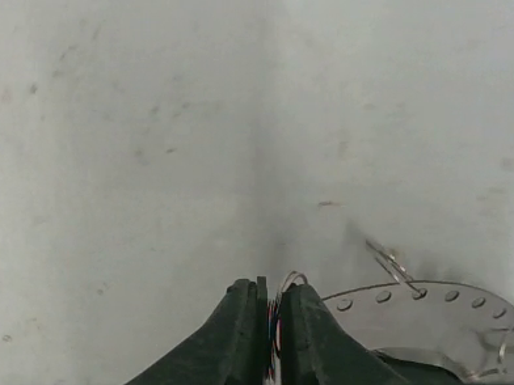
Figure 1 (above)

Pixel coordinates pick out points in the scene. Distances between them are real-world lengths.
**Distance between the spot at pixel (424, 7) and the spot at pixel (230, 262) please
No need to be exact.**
About 10 cm

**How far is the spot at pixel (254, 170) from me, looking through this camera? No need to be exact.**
About 18 cm

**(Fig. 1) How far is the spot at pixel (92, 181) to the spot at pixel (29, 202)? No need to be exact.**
About 2 cm

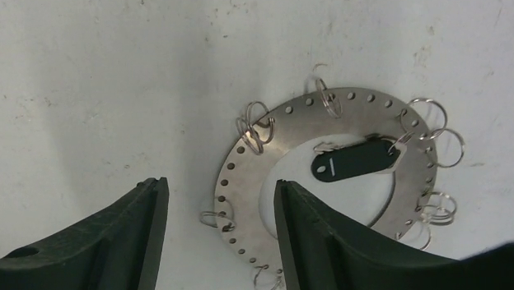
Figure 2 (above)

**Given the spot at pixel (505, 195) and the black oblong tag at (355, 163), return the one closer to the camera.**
The black oblong tag at (355, 163)

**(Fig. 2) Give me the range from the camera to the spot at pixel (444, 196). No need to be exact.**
About 25 cm

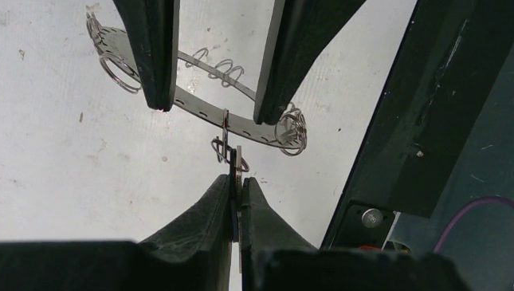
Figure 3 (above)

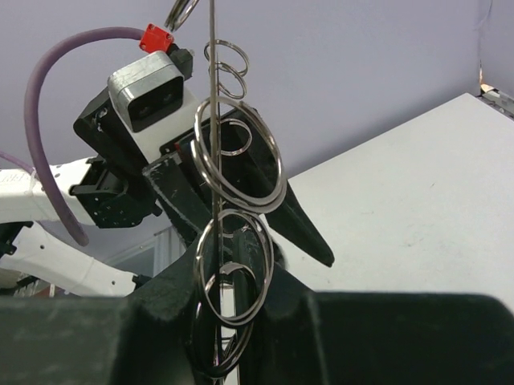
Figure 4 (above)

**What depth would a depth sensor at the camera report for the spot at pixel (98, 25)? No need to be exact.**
About 56 cm

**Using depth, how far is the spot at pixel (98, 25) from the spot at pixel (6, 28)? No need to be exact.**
About 15 cm

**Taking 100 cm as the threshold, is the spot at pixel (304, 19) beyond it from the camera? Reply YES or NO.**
NO

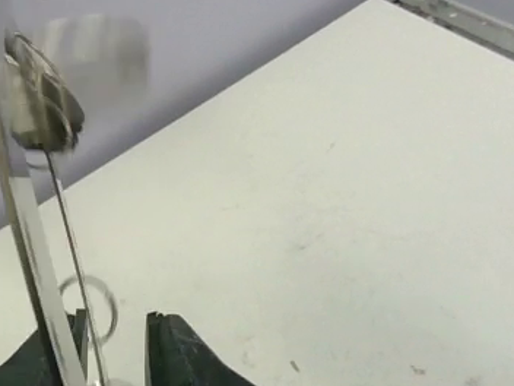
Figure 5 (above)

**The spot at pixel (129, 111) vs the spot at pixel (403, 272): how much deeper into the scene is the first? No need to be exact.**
About 24 cm

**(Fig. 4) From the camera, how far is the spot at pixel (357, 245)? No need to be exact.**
About 63 cm

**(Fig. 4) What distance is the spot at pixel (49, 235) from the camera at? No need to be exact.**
About 50 cm

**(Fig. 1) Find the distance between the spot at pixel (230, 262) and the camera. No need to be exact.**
About 19 cm

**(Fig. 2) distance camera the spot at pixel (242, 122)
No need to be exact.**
About 19 cm

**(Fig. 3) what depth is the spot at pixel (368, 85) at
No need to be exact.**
About 43 cm

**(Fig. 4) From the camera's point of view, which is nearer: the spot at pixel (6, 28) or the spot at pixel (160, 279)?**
The spot at pixel (160, 279)

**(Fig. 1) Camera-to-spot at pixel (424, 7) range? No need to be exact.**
About 16 cm

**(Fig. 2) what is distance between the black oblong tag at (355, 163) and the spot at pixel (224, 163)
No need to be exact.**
About 8 cm

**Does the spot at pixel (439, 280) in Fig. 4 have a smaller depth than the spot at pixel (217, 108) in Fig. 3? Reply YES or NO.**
NO

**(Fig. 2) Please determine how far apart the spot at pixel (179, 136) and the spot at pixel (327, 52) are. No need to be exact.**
About 9 cm

